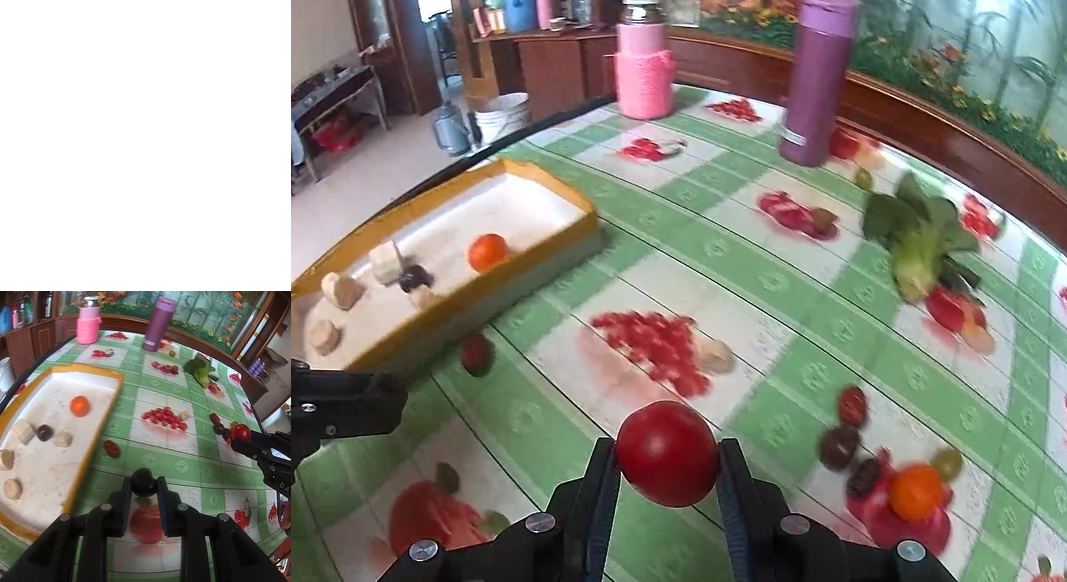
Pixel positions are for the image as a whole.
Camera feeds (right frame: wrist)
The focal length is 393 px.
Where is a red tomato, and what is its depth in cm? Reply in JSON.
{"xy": [669, 453], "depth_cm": 10.6}
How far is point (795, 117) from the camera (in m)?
0.378
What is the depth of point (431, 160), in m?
2.016
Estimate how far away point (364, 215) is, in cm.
171.2
